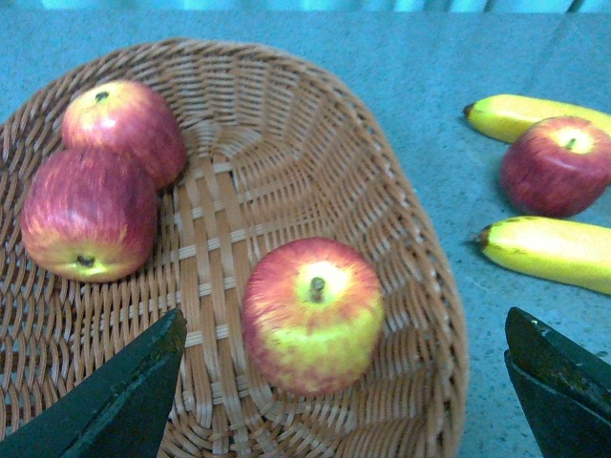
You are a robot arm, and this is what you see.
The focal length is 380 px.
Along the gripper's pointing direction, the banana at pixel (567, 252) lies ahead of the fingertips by 11.9 cm.
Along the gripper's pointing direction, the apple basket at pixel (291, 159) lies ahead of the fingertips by 20.7 cm.
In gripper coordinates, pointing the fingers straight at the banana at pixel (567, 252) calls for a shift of 15.3 cm right and 5.7 cm down.
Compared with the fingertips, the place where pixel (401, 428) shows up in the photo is lower.
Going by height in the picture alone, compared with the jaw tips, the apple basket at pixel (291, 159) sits higher.
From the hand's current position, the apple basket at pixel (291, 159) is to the left.
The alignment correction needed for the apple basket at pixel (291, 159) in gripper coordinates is 1.9 cm left and 2.8 cm down.
